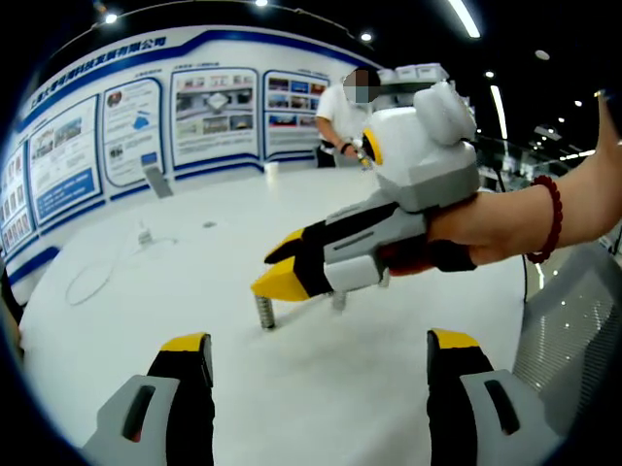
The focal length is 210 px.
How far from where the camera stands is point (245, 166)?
82.63 inches

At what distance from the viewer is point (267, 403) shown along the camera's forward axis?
0.12 m

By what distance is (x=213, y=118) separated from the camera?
165.5 cm

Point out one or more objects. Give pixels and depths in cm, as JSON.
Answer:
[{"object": "spring", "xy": [263, 312], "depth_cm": 19.0}]

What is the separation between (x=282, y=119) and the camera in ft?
6.96

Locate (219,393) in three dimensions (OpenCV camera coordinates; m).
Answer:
(-0.084, 0.135, 0.126)

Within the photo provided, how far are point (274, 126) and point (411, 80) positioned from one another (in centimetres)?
168.8

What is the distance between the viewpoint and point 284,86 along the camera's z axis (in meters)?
1.94

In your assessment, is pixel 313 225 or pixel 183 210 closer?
pixel 313 225

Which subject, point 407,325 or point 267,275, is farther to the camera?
point 407,325

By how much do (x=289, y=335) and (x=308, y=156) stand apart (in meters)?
2.63

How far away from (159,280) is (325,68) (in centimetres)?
303.7

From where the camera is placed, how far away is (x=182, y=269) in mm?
295

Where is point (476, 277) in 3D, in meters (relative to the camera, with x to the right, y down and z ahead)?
(0.267, 0.065, 0.261)

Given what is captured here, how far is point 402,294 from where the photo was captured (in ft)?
0.80

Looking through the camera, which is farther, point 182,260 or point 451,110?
point 182,260

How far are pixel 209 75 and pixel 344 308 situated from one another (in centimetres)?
236.8

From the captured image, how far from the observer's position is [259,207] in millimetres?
578
